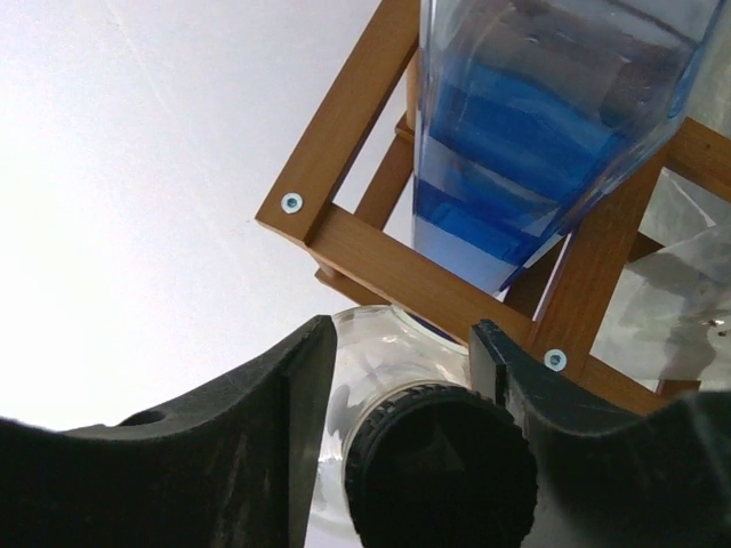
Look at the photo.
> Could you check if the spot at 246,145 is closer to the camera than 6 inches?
no
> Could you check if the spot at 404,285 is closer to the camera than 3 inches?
no
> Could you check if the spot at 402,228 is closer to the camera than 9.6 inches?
no
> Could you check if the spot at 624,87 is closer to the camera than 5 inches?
yes
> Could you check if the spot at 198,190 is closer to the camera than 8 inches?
no
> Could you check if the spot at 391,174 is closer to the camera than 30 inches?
yes
